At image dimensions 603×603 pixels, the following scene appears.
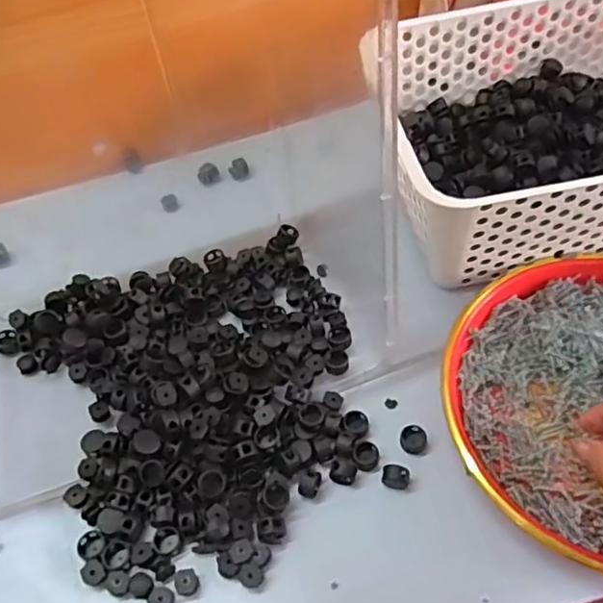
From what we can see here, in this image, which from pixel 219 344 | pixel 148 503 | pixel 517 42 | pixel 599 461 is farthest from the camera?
pixel 517 42

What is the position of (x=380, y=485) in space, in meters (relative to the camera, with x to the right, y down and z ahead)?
(0.050, 0.117, 0.401)

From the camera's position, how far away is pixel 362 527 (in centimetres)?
38.7

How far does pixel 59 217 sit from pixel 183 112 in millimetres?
148

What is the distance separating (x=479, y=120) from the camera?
53.4cm

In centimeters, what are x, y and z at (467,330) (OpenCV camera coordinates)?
(11.6, 2.0, 43.9)

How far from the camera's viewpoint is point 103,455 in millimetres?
402

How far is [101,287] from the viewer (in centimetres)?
47.5

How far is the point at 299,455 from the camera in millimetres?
402

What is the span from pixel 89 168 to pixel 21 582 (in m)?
0.360

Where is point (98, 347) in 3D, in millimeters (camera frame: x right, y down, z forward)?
(-146, 33, 455)

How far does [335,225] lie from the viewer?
0.515 m

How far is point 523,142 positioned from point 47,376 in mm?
409

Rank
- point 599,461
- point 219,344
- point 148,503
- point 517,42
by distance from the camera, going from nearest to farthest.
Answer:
point 599,461, point 148,503, point 219,344, point 517,42

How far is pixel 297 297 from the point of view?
486 mm

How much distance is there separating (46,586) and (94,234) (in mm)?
291

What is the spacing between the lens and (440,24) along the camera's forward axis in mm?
512

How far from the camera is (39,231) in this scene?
0.554 m

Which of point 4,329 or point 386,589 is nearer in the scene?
point 386,589

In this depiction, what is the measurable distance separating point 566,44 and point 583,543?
409 mm

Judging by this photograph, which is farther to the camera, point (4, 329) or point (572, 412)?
point (4, 329)

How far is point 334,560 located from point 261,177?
338 millimetres

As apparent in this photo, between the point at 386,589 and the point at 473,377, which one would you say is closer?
the point at 386,589
